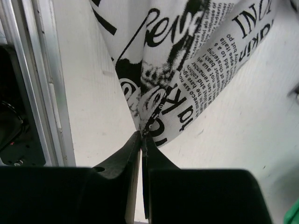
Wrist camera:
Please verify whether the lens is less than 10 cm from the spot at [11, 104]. no
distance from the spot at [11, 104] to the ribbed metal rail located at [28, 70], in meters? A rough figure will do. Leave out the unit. 0.06
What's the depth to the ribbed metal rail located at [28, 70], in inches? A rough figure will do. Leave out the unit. 9
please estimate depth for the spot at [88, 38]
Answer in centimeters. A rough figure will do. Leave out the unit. 20
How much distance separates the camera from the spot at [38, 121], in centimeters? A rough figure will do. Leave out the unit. 27
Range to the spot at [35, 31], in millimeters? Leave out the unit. 204
